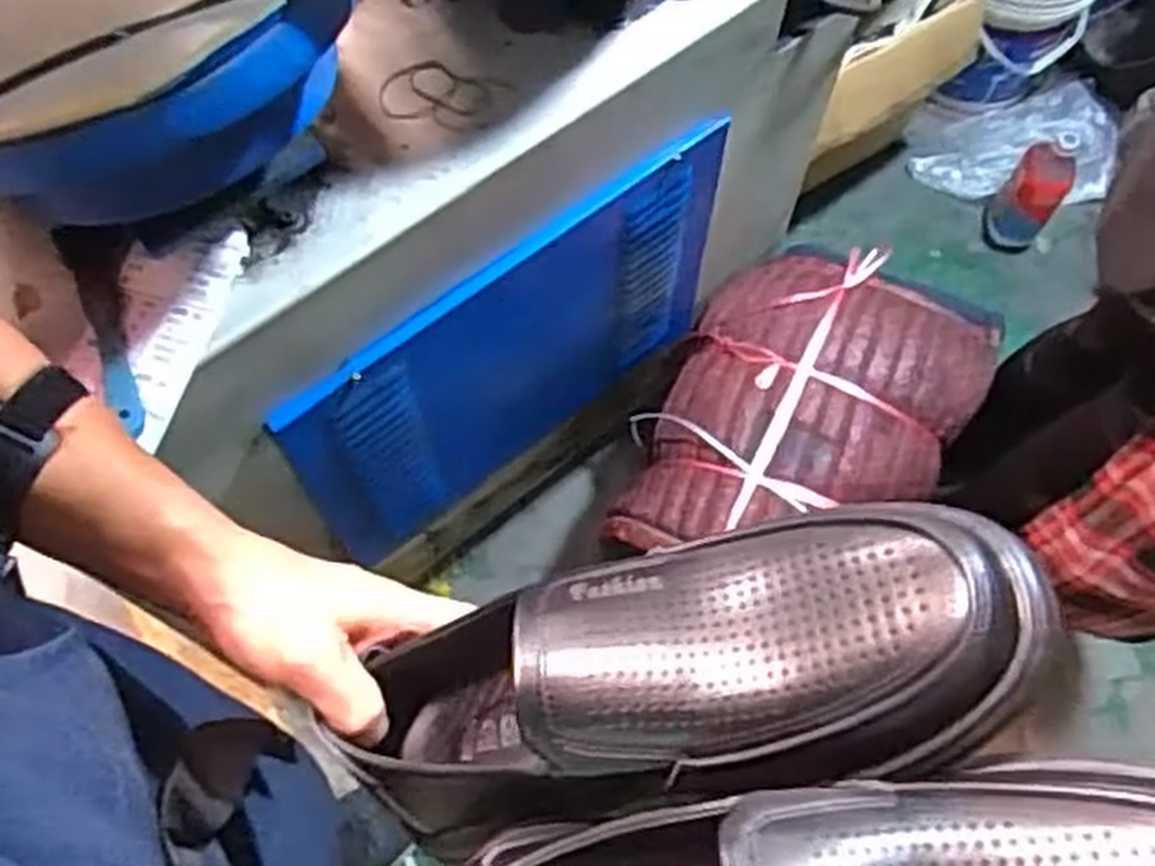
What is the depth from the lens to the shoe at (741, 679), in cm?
37.1
